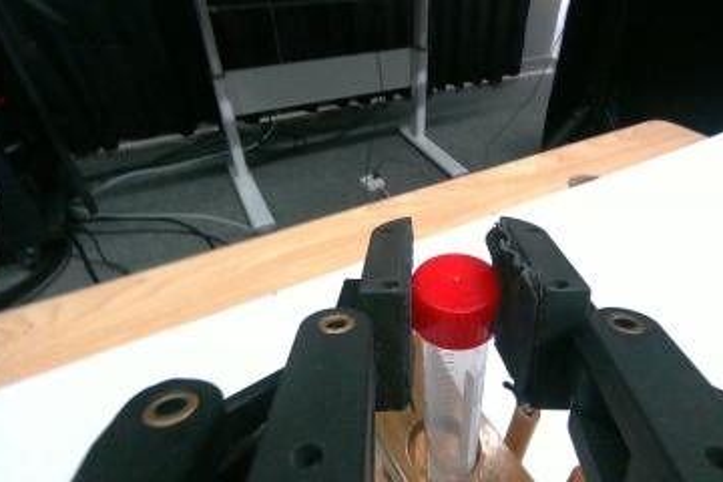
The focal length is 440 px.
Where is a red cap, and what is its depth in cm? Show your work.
Location: (456, 284)
Edges: (455, 256), (455, 348)
Apparent size = 348 - 256 = 92 px
Real size ~ 2.0 cm
Distance = focal length * real size / apparent size = 440 * 2.0 / 92 = 9.6 cm
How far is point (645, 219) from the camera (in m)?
0.393
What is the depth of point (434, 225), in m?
0.411
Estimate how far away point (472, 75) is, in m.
2.419
